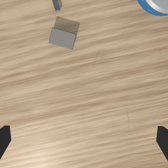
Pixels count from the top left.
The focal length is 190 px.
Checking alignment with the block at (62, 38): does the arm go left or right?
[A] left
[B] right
A
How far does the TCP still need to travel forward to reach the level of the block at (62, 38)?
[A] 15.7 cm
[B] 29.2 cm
A
